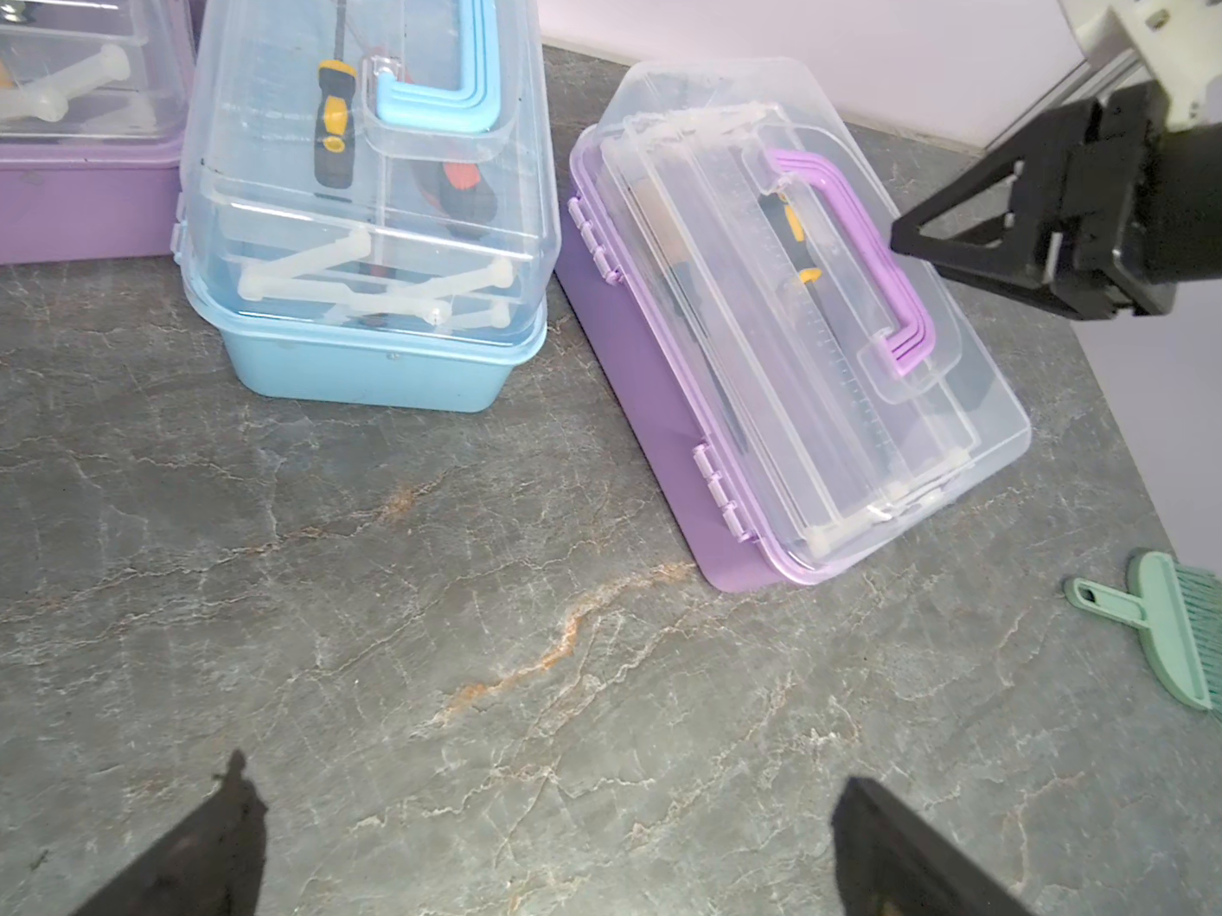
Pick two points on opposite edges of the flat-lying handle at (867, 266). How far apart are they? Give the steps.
True size: about 14.5 cm
Edges: (797, 151), (924, 359)
Apparent size = sqrt((924 - 797)^2 + (359 - 151)^2) = 244 px
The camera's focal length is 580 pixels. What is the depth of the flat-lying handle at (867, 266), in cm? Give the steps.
Depth = focal length * true size / apparent size = 580 * 14.5 / 244 = 34.5 cm
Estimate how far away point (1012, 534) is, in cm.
46.4
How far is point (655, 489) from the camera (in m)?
0.368
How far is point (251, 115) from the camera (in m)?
0.229
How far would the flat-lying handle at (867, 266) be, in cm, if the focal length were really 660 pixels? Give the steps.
Depth = focal length * true size / apparent size = 660 * 14.5 / 244 = 39.2 cm
